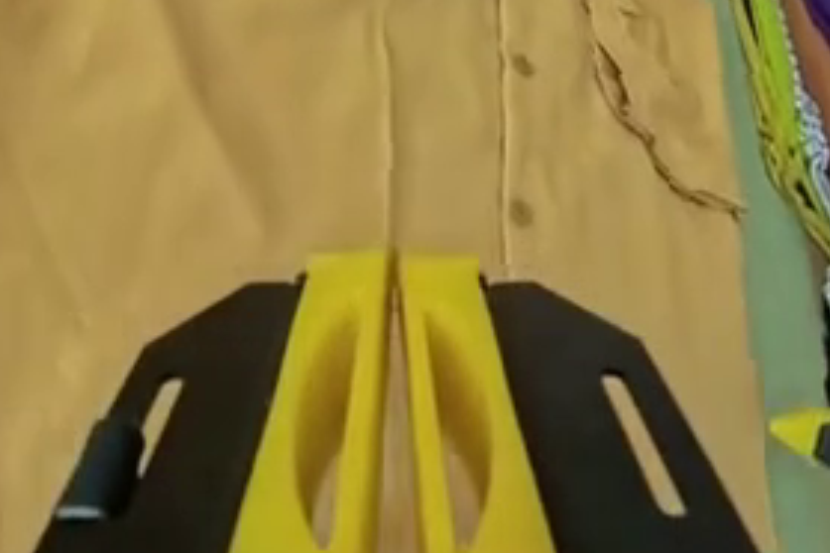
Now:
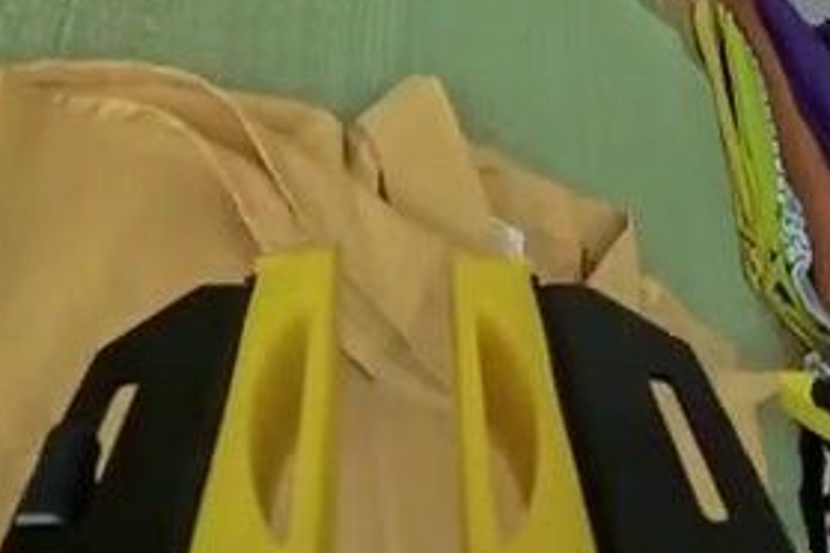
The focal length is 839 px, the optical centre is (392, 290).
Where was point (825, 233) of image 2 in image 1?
out of view
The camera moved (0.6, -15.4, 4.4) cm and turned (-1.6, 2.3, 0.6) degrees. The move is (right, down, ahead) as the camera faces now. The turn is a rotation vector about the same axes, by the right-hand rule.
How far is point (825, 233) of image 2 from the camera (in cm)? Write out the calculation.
Match in image 1: out of view, so can't triangulate
Depth ≈ 86.0 cm
